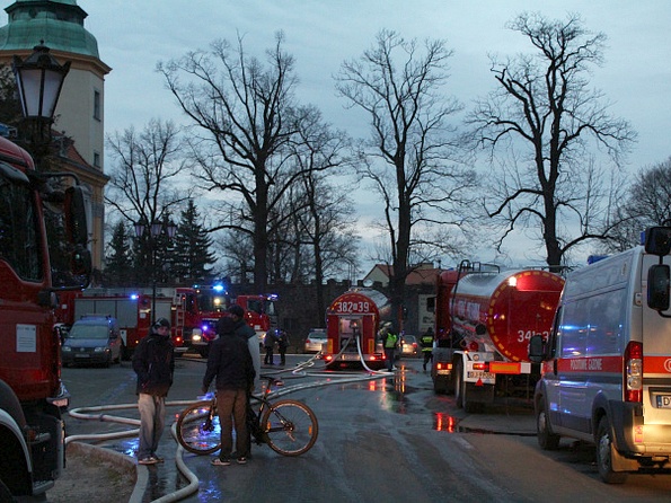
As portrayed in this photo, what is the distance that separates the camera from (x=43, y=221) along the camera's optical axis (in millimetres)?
6715

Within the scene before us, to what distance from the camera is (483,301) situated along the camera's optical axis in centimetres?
1951

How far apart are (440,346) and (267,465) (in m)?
14.6

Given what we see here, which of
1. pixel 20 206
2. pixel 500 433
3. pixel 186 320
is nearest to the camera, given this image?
pixel 20 206

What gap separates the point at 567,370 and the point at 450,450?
2.04 metres

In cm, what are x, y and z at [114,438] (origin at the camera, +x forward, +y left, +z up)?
(1316, 328, -277)

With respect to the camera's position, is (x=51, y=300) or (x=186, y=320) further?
(x=186, y=320)

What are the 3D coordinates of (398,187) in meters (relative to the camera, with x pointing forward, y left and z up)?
(48.41, -3.46, 3.49)

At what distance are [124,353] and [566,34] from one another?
23.2m

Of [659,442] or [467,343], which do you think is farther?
[467,343]

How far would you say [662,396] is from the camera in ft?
31.7

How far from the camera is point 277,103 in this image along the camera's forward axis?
158 ft

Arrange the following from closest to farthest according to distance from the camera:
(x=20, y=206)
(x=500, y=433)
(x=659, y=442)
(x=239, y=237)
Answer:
(x=20, y=206)
(x=659, y=442)
(x=500, y=433)
(x=239, y=237)

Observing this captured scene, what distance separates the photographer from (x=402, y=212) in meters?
48.4

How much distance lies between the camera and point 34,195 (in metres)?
6.59

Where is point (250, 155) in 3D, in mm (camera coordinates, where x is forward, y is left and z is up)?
(47877, 4571, 5212)

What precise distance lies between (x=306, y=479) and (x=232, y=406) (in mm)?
1712

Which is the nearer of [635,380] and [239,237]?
[635,380]

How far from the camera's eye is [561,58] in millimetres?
36498

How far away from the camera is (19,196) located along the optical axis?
632cm

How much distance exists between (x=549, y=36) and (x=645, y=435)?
29455mm

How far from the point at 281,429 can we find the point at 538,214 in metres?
26.9

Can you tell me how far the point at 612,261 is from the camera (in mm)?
10734
